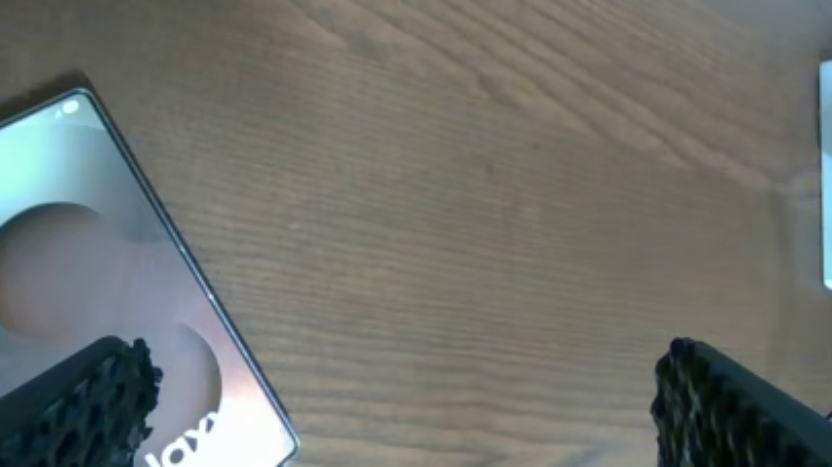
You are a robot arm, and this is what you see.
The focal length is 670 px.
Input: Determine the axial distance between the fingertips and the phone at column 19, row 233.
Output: 0.112m
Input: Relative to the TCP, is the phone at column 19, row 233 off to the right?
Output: No
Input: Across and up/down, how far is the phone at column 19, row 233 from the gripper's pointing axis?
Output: Left by 0.127m, down by 0.052m
